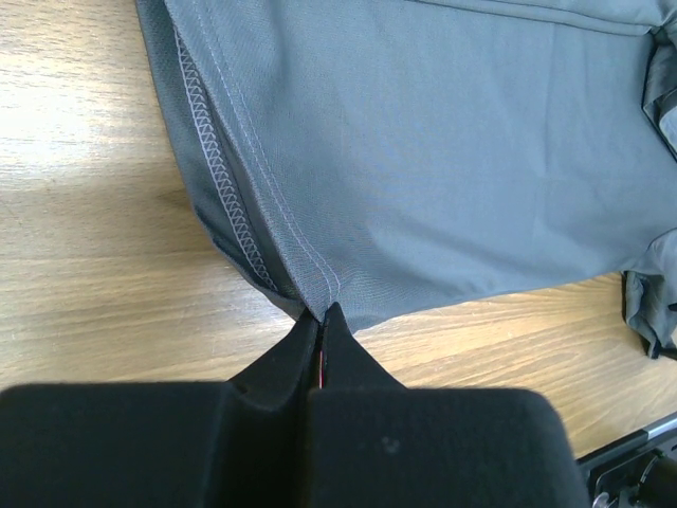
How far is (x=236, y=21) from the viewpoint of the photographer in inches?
6.97

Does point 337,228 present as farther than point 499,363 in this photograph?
No

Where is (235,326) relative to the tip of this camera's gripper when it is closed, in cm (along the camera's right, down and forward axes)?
(-4.7, 1.5, 5.8)

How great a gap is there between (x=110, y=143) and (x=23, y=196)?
0.038 meters

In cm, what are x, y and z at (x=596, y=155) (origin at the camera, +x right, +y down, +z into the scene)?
(19.7, -8.1, 31.8)

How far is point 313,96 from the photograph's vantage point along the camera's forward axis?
0.201 meters

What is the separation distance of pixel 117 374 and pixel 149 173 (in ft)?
0.299

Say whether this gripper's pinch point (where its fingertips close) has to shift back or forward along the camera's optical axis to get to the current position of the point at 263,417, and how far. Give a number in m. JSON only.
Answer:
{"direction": "back", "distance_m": 0.107}

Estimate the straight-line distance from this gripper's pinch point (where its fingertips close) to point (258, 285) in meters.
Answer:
0.048

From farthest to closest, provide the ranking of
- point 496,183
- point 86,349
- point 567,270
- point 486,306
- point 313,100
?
point 567,270 > point 486,306 > point 496,183 > point 313,100 > point 86,349

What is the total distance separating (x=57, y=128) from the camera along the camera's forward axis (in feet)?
0.522

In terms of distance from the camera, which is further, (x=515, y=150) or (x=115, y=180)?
(x=515, y=150)

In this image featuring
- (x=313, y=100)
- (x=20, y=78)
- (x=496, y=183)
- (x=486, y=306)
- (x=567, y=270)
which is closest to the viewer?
(x=20, y=78)

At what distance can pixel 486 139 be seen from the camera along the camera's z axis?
10.29 inches

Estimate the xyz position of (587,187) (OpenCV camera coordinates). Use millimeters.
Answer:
(191, -55, 319)

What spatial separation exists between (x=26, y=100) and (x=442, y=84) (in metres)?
0.199

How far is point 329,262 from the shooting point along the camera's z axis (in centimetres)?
21.8

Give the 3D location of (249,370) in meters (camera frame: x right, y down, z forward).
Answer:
(-0.019, 0.023, 0.087)

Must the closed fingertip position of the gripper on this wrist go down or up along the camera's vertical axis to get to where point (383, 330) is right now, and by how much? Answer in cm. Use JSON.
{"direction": "down", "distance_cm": 2.5}

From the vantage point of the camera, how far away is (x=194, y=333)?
0.199 m

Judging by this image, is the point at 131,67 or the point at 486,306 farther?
the point at 486,306

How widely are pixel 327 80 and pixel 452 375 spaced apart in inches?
8.19

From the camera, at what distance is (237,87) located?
0.182 meters

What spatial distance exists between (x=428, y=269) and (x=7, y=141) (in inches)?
8.33

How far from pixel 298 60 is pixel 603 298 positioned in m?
0.333

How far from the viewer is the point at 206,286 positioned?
0.648 ft

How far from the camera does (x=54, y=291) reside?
16.8 centimetres
